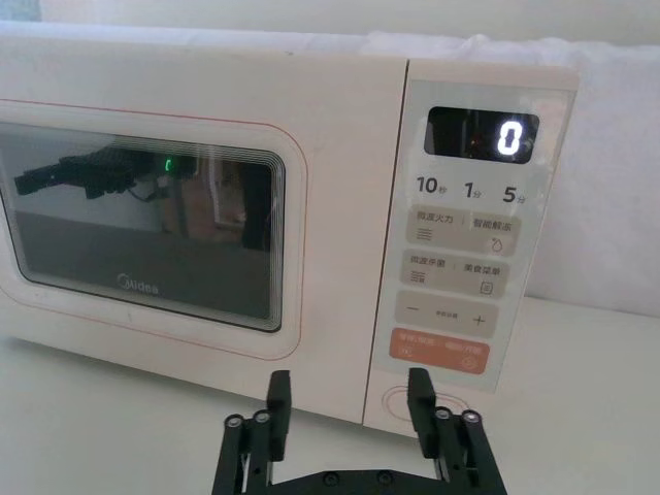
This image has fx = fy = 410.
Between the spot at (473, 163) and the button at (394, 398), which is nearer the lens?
The spot at (473, 163)
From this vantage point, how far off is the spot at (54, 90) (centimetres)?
25.3 cm
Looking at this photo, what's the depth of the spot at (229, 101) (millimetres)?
229 mm
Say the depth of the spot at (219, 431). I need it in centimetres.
29.4 cm
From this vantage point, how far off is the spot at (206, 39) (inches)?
20.0 in
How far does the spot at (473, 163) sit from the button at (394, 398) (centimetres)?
16.0 cm
